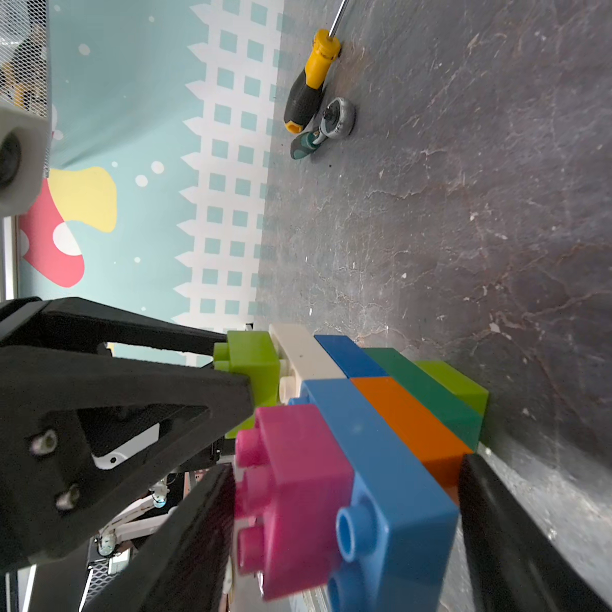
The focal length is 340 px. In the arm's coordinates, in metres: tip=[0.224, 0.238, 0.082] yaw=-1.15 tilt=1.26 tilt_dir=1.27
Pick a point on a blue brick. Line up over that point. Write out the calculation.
Blue brick: pixel (356, 364)
Going straight down, the gripper lands at: (529, 466)
Offset right in the image ≈ -0.038 m
Offset up in the image ≈ 0.035 m
Image right, in the arm's axes = (cos(yaw), sin(yaw)) = (cos(-1.15), sin(-1.15)) = (0.408, -0.913)
Image up, in the arm's axes = (-sin(yaw), cos(yaw)) = (0.913, 0.408)
Move = offset right * image right + offset up * image up = -0.038 * (0.408, -0.913) + 0.035 * (0.913, 0.408) = (0.016, 0.049) m
New position = tip + move = (0.224, 0.238) + (0.016, 0.049) = (0.240, 0.287) m
Distance to move = sqrt(0.016^2 + 0.049^2) = 0.052 m
Lined up before the move (within 0.02 m)? 0.052 >= 0.02, so no
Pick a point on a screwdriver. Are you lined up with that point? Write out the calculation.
Screwdriver: pixel (305, 90)
Going straight down, the gripper lands at: (529, 466)
Offset right in the image ≈ -0.200 m
Offset up in the image ≈ 0.299 m
Image right, in the arm's axes = (cos(yaw), sin(yaw)) = (cos(-1.15), sin(-1.15)) = (0.408, -0.913)
Image up, in the arm's axes = (-sin(yaw), cos(yaw)) = (0.913, 0.408)
Move = offset right * image right + offset up * image up = -0.200 * (0.408, -0.913) + 0.299 * (0.913, 0.408) = (0.191, 0.305) m
New position = tip + move = (0.224, 0.238) + (0.191, 0.305) = (0.415, 0.543) m
Distance to move = sqrt(0.191^2 + 0.305^2) = 0.360 m
Lined up (within 0.02 m)? 0.360 >= 0.02, so no
